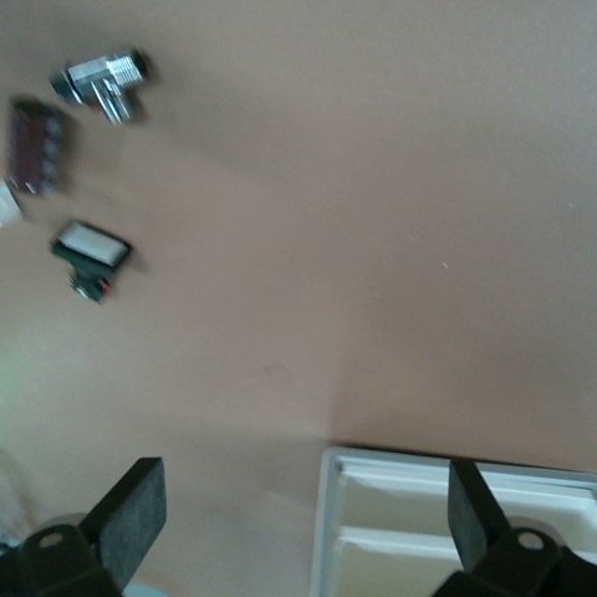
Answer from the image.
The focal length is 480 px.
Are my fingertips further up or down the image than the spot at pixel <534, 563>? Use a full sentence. The fingertips are further up in the image.
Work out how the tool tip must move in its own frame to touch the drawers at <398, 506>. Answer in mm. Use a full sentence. In the end effector's own frame, reaching the drawers at <398, 506> takes a move of 74 millimetres right, 178 millimetres down and 322 millimetres forward.
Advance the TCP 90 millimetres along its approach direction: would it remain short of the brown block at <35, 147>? yes
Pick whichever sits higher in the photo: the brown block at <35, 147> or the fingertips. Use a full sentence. In the photo, the brown block at <35, 147> appears higher than the fingertips.
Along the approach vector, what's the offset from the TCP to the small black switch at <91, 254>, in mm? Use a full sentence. Measured along the approach axis, the fingertips are short of the small black switch at <91, 254> by 208 millimetres.
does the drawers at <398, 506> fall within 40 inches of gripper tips yes
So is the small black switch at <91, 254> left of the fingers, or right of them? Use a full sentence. The lateral correction needed for the small black switch at <91, 254> is to the left.
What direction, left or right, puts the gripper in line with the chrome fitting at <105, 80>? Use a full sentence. With the gripper as reference, the chrome fitting at <105, 80> sits to the left.
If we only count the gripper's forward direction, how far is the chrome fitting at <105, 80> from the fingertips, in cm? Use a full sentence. The remaining forward travel before the fingers are even with the chrome fitting at <105, 80> is 15.4 centimetres.
